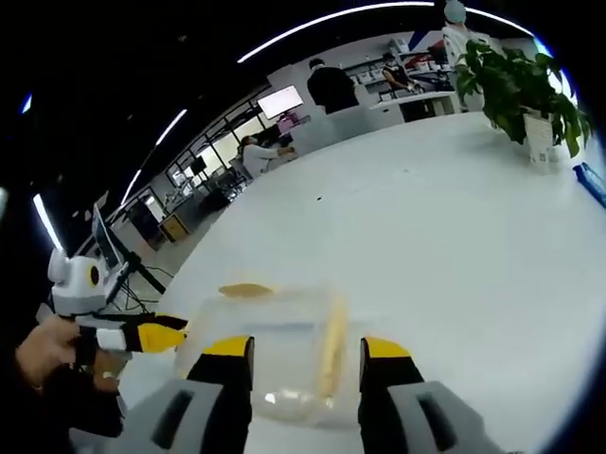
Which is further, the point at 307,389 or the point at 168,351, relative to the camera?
the point at 168,351

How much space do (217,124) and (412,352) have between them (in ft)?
19.904

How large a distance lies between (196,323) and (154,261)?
5109mm

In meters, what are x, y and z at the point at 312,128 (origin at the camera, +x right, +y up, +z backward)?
(0.042, 0.576, -0.893)

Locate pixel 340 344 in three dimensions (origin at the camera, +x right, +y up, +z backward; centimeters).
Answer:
(3.5, -10.2, -17.7)

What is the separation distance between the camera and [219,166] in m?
5.061

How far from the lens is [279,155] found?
2.073 meters

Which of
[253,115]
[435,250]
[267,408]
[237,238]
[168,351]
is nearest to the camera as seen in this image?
[267,408]

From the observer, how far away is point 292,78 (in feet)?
11.161

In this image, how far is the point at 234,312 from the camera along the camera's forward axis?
28.6 cm

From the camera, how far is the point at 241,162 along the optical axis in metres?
2.136

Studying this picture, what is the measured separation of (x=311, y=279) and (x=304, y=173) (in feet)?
1.737

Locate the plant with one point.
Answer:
[517,80]

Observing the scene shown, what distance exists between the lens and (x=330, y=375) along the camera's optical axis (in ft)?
0.505

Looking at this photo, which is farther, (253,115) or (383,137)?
(253,115)

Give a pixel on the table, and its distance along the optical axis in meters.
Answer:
(454, 218), 0.219 meters

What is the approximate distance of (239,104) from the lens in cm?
420.6

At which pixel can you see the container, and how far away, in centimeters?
[275,350], 20.3 centimeters

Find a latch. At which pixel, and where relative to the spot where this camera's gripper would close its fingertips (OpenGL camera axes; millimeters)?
(331, 346), offset (16, -48, -49)

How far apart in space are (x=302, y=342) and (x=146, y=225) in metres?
6.183

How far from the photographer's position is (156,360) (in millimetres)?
264
